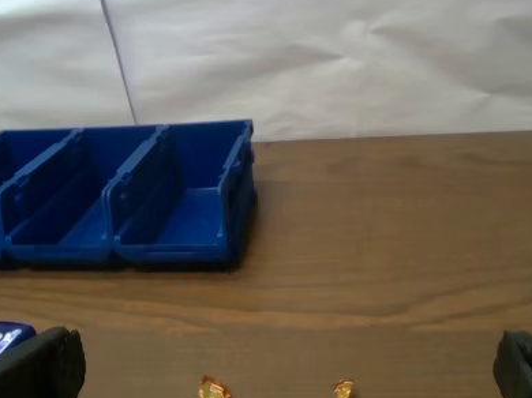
the blue tray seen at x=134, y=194 offset from the fingertips along pointing direction (mm): 274
sideways alignment to the blue tray (mm; count left as positive): +147
